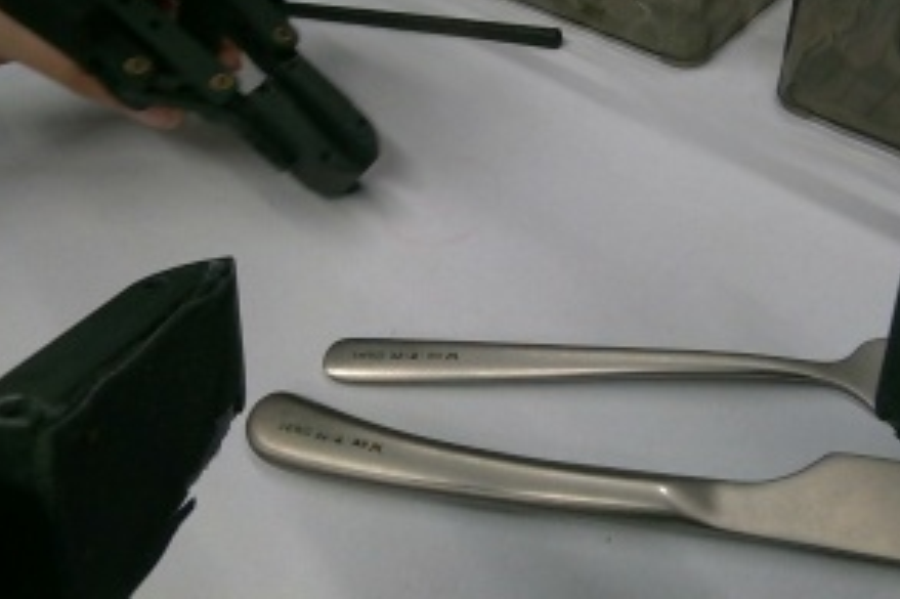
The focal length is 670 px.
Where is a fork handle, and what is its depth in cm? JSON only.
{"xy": [363, 360], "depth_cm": 17.8}
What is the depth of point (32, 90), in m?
0.310
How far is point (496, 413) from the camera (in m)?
0.165
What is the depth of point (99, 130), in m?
0.278
